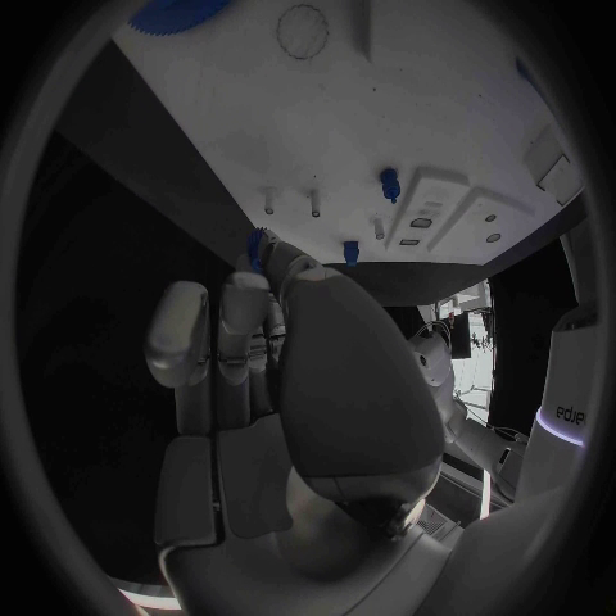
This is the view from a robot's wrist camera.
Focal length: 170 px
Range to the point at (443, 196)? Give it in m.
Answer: 0.111m
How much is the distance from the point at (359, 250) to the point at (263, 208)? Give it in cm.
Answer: 14.6cm
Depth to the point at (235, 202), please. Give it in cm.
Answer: 15.2cm
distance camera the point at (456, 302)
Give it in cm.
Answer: 121.5cm
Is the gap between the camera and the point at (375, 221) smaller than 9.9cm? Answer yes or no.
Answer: no
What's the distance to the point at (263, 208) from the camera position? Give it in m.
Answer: 0.161m
